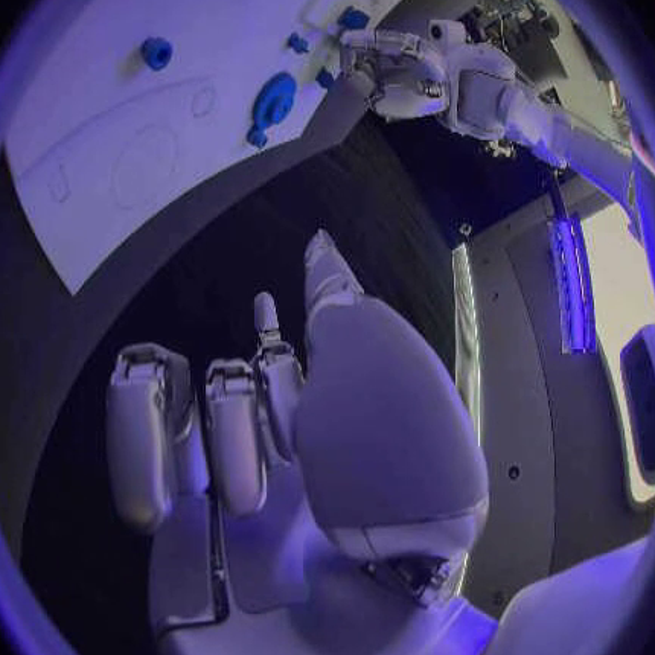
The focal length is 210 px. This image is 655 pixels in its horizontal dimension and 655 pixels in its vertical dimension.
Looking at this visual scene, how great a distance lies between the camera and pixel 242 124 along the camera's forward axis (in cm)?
17.4

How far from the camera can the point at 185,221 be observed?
219 millimetres

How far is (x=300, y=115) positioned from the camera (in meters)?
0.261

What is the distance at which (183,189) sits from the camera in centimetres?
16.6

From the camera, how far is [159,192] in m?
0.136

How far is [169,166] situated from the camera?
128 millimetres

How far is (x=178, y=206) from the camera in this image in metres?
0.190

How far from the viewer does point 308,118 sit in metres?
0.287

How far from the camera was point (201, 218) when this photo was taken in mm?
253
